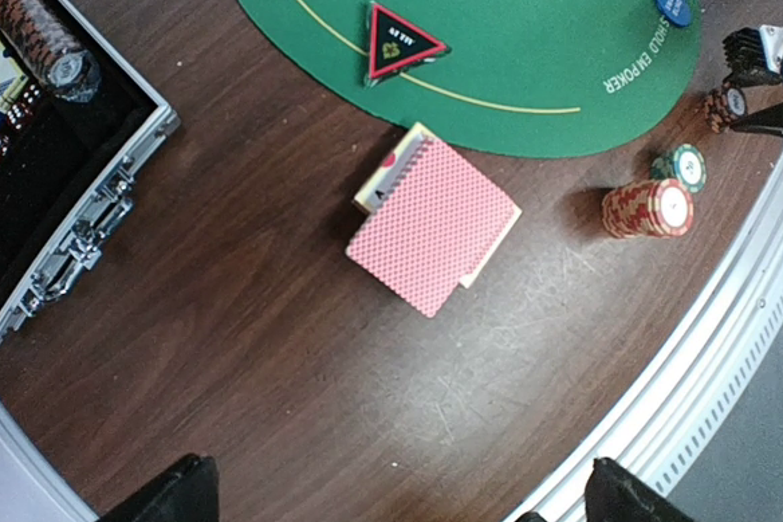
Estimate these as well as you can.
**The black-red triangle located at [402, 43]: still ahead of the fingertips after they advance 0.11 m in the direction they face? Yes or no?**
Yes

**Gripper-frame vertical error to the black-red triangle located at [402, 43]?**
Up 0.100 m

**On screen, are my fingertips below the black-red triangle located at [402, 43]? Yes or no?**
Yes

